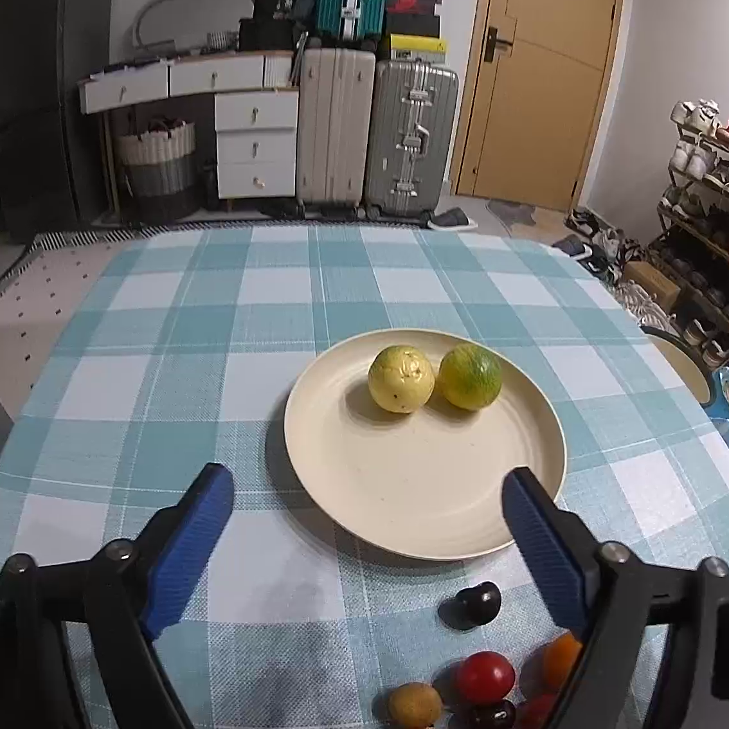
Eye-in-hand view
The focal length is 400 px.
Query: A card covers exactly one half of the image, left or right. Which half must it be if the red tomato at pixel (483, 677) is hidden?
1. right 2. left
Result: 1
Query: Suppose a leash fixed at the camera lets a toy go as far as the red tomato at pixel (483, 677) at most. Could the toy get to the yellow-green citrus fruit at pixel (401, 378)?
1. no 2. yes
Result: 1
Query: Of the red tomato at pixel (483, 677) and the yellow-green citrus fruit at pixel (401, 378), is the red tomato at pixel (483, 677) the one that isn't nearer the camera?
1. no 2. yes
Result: 1
